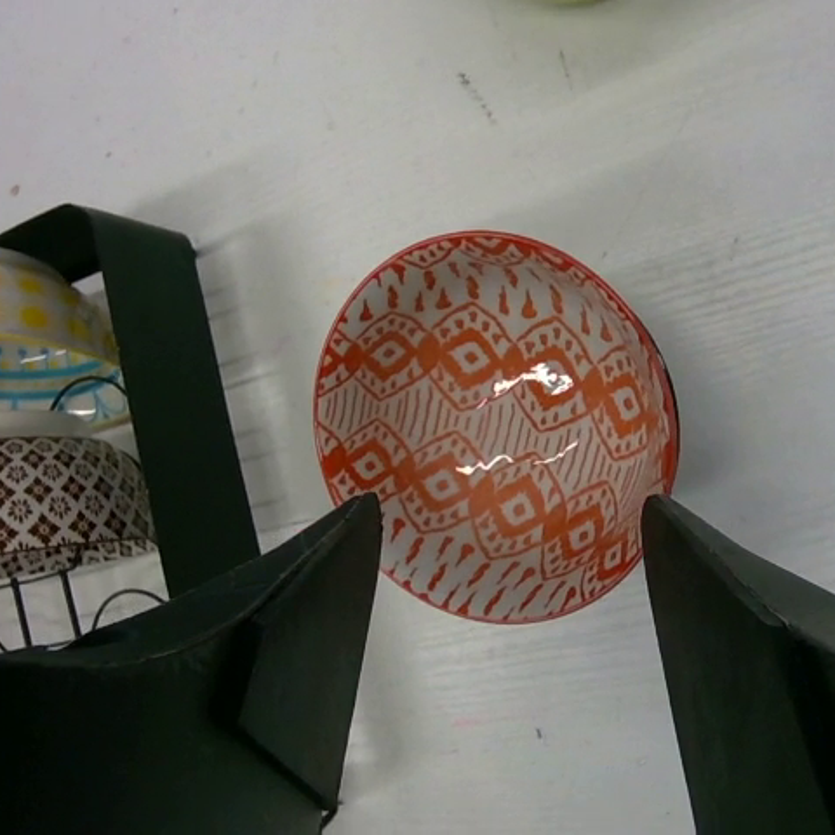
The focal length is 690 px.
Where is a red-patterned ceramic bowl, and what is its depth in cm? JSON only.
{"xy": [493, 395], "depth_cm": 24.4}
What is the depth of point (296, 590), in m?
0.093
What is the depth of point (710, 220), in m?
0.248
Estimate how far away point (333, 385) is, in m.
0.219
